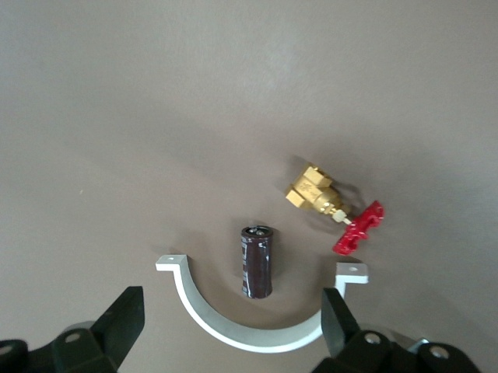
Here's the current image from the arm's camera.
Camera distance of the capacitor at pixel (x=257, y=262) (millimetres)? 266
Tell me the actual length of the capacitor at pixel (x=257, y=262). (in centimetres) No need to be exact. 7
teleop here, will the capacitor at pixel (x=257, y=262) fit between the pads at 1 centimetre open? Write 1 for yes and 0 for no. 0
